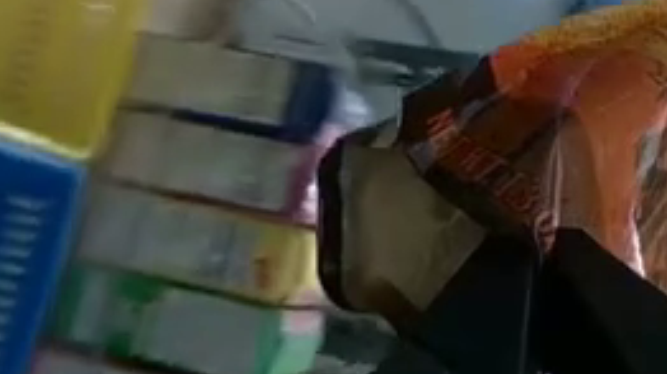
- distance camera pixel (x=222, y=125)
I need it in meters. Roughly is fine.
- about 0.46 m
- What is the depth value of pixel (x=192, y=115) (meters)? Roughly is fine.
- about 0.46 m
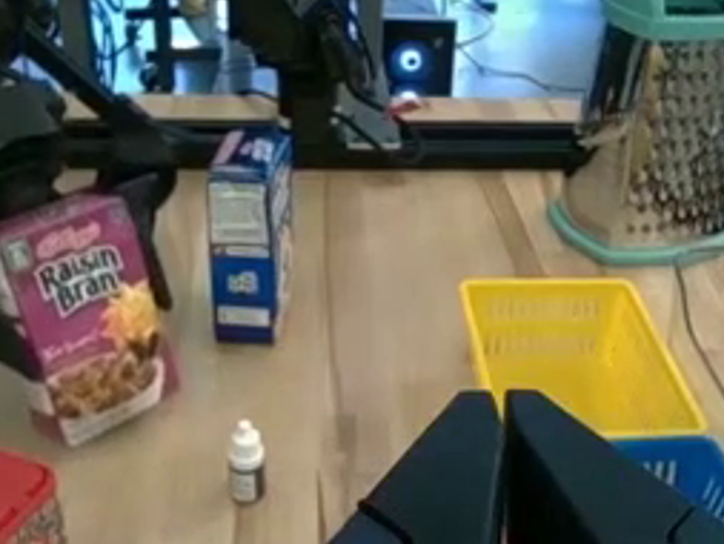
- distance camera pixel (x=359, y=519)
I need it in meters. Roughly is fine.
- about 0.07 m
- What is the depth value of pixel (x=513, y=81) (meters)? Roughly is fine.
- about 3.11 m
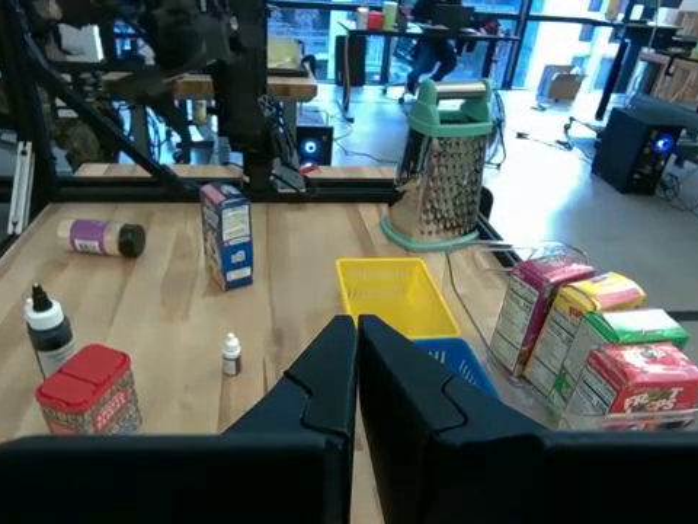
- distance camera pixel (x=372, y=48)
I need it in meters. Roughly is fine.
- about 4.14 m
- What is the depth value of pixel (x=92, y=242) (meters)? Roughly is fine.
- about 0.62 m
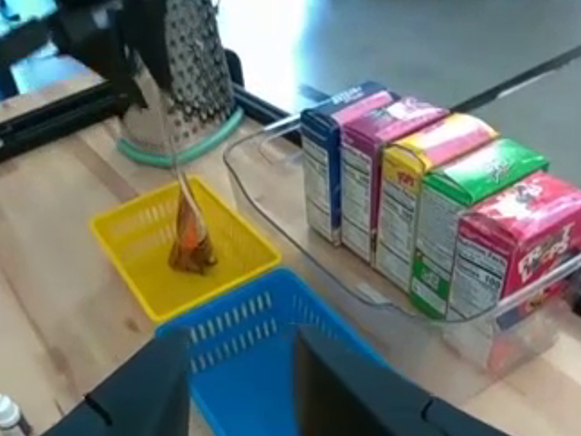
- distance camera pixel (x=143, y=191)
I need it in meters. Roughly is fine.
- about 0.64 m
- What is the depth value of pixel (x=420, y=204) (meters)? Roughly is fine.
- about 0.42 m
